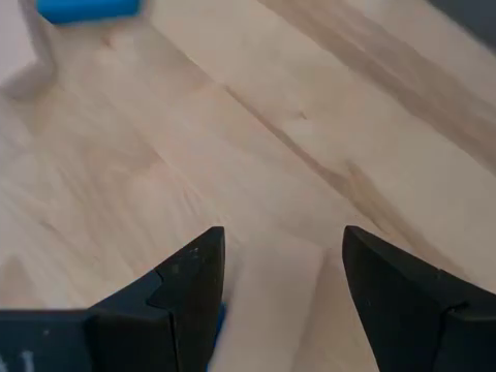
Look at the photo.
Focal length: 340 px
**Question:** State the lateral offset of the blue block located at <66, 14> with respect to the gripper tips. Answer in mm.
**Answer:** 118 left

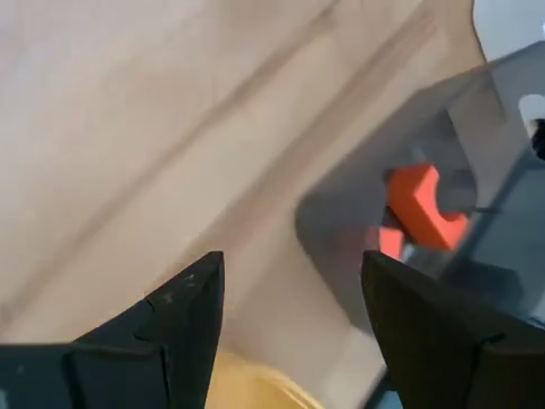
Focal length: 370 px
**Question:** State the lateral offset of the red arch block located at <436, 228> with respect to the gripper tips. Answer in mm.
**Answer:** 112 right

